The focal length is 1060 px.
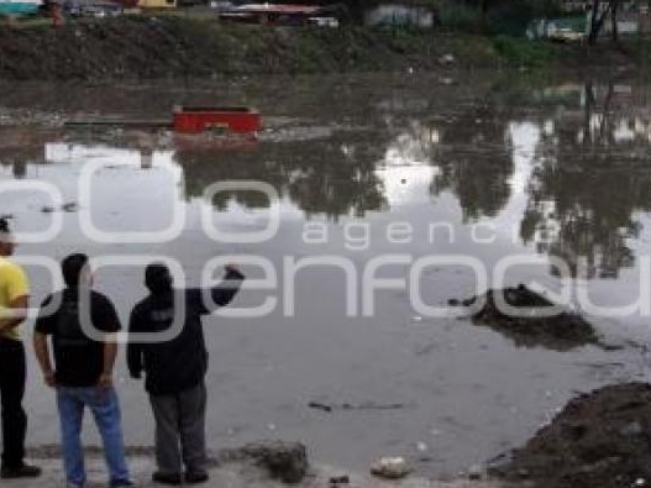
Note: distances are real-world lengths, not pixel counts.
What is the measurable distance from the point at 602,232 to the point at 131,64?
133 feet

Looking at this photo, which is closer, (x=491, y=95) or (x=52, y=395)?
(x=52, y=395)

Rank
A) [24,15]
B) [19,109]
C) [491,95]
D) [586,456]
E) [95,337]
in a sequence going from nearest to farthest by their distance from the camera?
[95,337] < [586,456] < [19,109] < [491,95] < [24,15]

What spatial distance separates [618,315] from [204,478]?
777cm

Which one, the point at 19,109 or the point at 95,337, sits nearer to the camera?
the point at 95,337

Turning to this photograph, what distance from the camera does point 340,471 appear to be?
26.9 ft

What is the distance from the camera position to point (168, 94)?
4604 cm

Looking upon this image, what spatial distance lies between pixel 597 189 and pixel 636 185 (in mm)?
1354

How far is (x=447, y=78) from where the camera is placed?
63819 millimetres

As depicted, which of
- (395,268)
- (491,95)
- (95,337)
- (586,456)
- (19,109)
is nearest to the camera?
(95,337)

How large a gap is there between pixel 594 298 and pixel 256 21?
56.3 m

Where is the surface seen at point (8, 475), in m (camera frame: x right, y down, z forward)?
(-2.12, 1.54, 7.06)

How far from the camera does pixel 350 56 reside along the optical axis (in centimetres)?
6659

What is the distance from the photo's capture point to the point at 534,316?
12713 mm

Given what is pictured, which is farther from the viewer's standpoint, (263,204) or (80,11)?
(80,11)

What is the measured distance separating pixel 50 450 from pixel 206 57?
5185 cm

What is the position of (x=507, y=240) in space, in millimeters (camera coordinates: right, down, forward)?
(3046, -62, 17696)

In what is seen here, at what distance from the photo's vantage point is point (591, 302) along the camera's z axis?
45.6ft

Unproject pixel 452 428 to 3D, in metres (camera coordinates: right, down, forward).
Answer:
(1.17, 1.68, 9.66)

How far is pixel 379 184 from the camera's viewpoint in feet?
77.0

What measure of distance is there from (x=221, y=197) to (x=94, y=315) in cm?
1480

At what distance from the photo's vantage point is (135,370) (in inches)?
270

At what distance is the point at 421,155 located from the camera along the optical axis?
28972 mm
